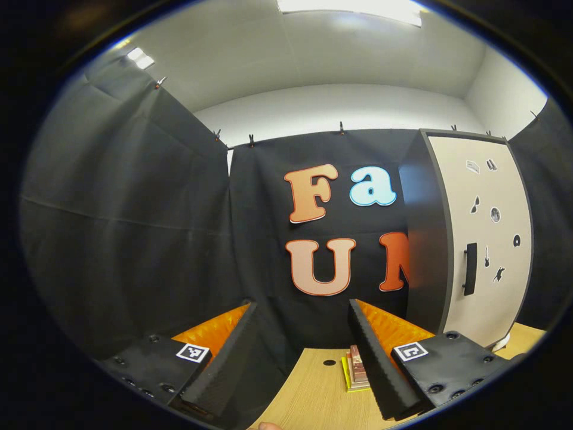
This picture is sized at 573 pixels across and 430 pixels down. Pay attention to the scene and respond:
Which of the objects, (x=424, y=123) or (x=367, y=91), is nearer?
(x=424, y=123)

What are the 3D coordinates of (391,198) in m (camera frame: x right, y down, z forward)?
(0.524, -0.096, 0.848)

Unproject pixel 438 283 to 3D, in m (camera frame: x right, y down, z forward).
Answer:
(0.414, 0.216, 0.371)

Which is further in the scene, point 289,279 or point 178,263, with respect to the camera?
point 289,279

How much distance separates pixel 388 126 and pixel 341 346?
1.52 meters

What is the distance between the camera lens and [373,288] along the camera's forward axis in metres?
0.78

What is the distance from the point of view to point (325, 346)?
800 mm

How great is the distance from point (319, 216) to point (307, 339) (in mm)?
779

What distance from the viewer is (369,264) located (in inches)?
31.79

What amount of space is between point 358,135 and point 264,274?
3.503ft

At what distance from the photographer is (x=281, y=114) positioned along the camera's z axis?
165.4cm

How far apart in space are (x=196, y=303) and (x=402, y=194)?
108.5 centimetres

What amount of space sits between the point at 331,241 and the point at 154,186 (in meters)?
0.79

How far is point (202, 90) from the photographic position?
170.2 centimetres

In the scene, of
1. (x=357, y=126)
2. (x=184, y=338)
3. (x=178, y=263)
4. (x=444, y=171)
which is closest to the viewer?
(x=184, y=338)

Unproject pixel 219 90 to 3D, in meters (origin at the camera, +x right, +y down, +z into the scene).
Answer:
(-0.860, -1.725, 1.773)

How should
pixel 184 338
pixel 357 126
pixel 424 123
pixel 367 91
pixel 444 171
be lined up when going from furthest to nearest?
1. pixel 367 91
2. pixel 424 123
3. pixel 357 126
4. pixel 444 171
5. pixel 184 338

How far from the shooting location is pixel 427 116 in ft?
4.30

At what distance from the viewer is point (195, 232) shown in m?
0.72

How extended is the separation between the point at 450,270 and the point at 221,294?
868mm

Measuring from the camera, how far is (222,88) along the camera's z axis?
1749mm

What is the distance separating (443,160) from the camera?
0.33m

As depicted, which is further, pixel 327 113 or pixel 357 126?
pixel 327 113
